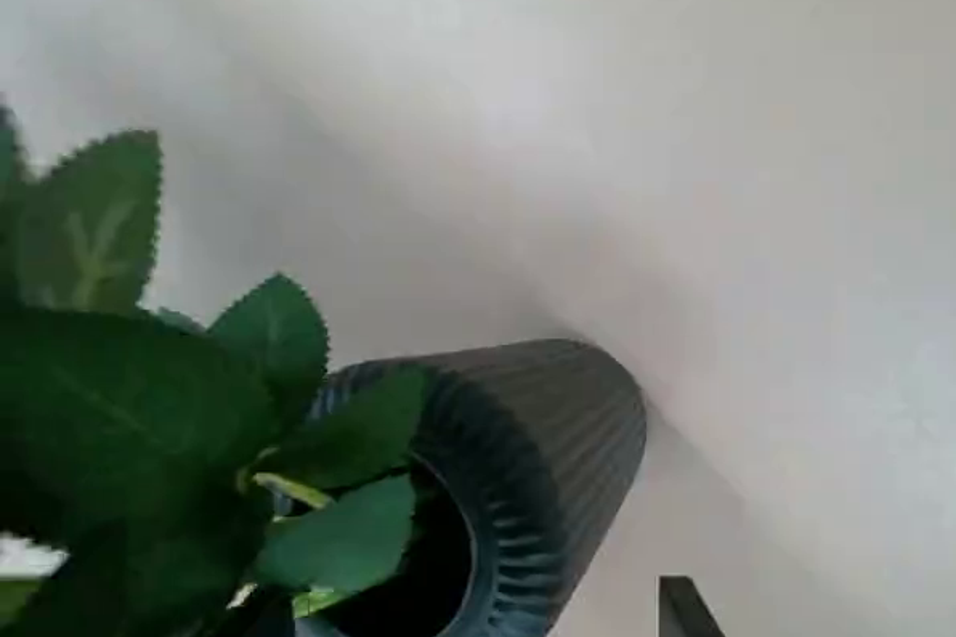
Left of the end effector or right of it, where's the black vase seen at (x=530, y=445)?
The answer is right.
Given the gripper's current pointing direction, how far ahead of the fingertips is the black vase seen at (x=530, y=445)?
Still 1.5 inches.
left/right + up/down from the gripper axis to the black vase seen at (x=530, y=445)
It's 0.5 inches to the right and 1.0 inches up.
